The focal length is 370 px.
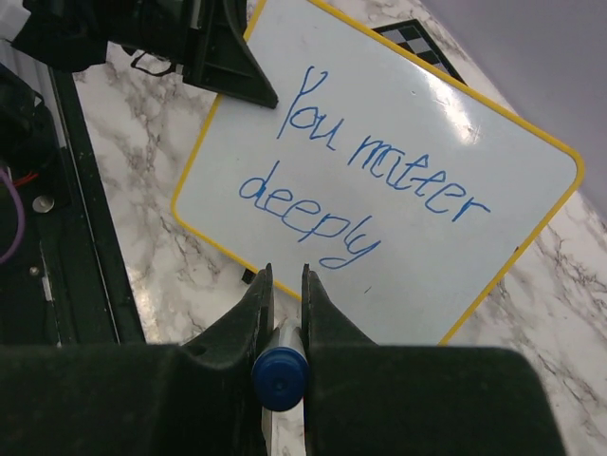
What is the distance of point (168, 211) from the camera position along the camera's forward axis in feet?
1.81

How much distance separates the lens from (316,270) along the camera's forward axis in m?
0.41

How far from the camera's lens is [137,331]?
482 millimetres

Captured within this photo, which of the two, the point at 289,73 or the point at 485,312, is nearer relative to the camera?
the point at 289,73

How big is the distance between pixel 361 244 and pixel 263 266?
0.11 m

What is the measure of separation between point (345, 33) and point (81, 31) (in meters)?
0.26

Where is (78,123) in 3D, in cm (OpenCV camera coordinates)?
(-37.6, -17.6, 60.8)

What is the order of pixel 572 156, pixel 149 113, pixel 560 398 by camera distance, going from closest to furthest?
1. pixel 572 156
2. pixel 560 398
3. pixel 149 113

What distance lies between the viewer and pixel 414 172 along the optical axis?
0.36 metres

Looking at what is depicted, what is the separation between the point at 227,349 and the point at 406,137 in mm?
323

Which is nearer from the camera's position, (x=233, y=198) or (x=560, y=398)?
(x=233, y=198)

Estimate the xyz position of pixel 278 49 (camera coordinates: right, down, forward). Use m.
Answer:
(-0.027, -0.175, 0.360)

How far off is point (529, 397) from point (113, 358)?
0.04 metres

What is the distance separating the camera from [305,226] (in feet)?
1.31

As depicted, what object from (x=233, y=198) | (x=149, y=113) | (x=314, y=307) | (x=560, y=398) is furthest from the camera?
(x=149, y=113)

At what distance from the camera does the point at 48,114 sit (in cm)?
60.0

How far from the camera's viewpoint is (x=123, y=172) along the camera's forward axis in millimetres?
576

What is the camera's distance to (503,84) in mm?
687

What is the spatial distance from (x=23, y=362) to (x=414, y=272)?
379 mm

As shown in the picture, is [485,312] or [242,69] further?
[485,312]

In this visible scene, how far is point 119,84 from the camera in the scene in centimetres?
64.7

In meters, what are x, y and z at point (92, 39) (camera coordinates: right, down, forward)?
(-0.216, -0.192, 0.372)

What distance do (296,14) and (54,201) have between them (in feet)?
1.44
